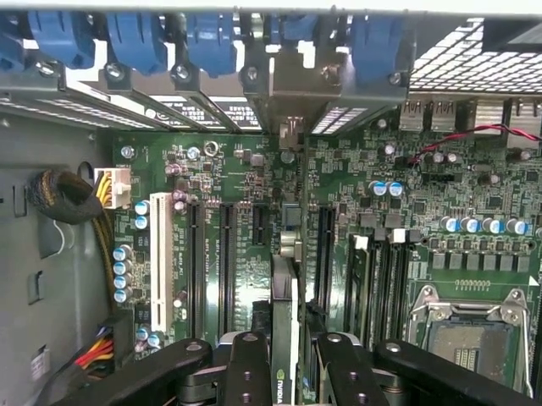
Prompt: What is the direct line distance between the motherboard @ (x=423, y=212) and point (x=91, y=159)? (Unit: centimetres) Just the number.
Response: 21

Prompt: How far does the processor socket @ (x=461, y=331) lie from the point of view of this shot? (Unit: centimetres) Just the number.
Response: 21

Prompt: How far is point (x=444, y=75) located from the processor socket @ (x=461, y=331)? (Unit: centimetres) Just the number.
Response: 16

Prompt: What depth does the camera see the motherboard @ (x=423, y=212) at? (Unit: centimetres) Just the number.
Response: 21

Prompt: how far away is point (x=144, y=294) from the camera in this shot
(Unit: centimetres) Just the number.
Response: 22

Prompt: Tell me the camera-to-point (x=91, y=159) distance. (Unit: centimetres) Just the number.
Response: 20

